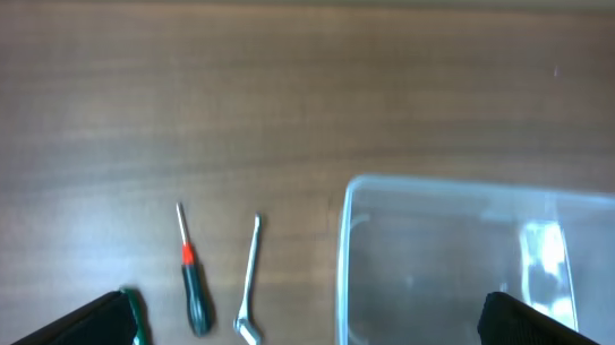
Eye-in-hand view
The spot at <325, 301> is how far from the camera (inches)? Maybe 16.2 in.
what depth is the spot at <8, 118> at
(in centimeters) The spot at <8, 118> sits about 44.6 cm away.
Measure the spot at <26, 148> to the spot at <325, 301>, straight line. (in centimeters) approx 39.6 cm
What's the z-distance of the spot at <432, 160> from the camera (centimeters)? I'd estimate 47.6 cm.
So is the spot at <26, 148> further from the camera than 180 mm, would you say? Yes
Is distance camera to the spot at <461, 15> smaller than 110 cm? Yes
